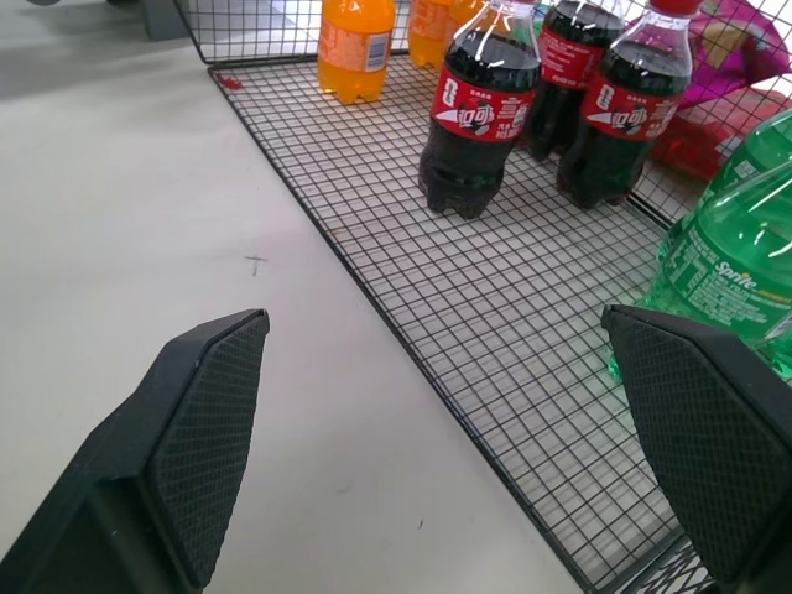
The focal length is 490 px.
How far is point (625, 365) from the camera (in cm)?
9.4
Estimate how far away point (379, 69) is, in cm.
42.2
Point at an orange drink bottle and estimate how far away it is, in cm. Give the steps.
Position in the image: (355, 25)
Endpoints: (318, 51), (389, 51)
Size in pixels = 389 - 318 = 71 px
True size ≈ 6.1 cm
Distance = focal length × true size / size in pixels = 490 × 6.1 / 71 = 42.1 cm
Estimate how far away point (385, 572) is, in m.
0.191
